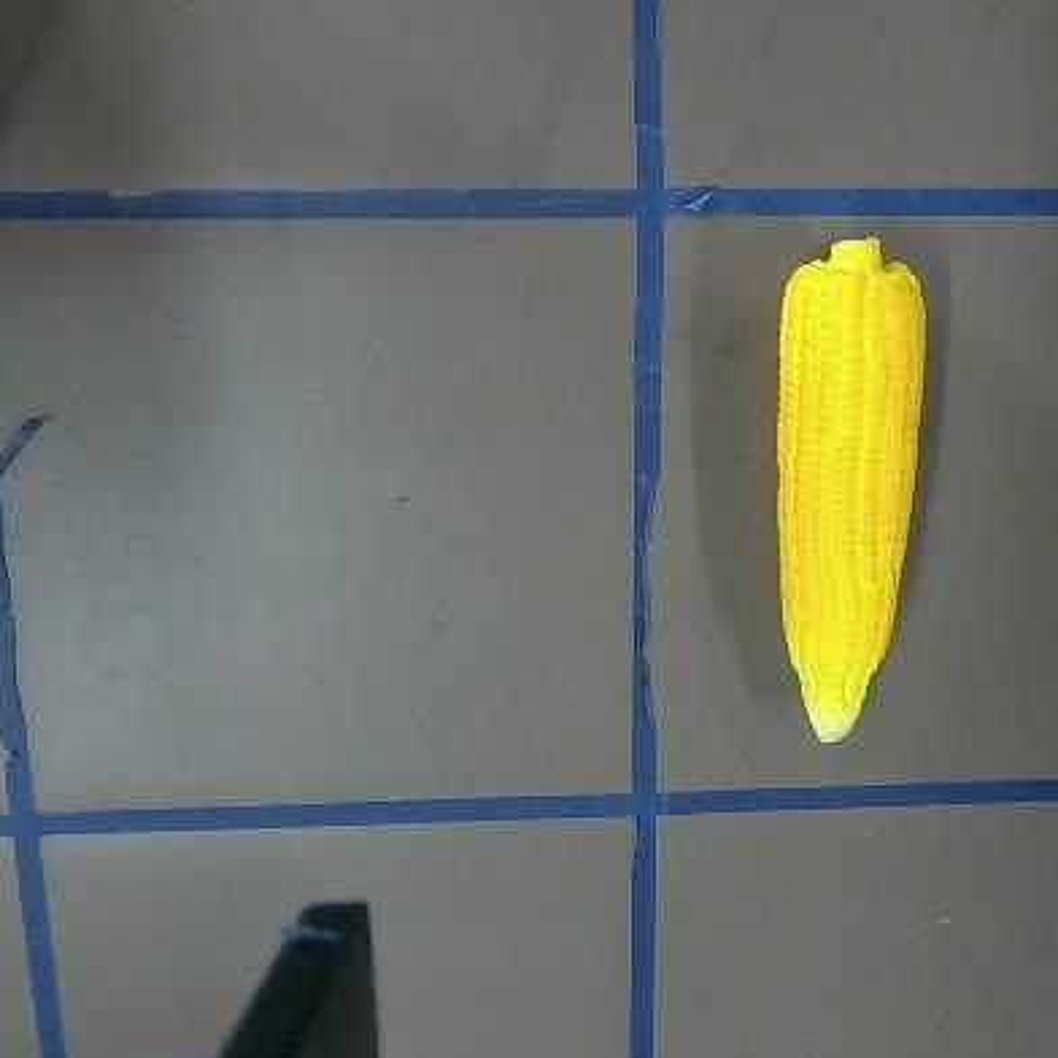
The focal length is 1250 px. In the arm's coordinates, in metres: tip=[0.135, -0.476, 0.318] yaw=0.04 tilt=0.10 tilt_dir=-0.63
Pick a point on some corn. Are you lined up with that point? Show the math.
Corn: at (854, 309)
Spot straight below the gripper: (626, 491)
Error right in the picture: about 0.076 m
Error up in the picture: about 0.067 m
Picture right, in the arm's axes = (cos(yaw), sin(yaw)) = (cos(0.04), sin(0.04)) = (0.999, 0.040)
Picture up, in the arm's axes = (-sin(yaw), cos(yaw)) = (-0.040, 0.999)
Move = error right * picture right + error up * picture up = 0.076 * (0.999, 0.040) + 0.067 * (-0.040, 0.999) = (0.073, 0.070) m
Target = tip + move = (0.135, -0.476) + (0.073, 0.070) = (0.208, -0.406) m
Length of the move = sqrt(0.073^2 + 0.070^2) = 0.101 m
Lined up (within 0.02 m)? 0.101 >= 0.02, so no
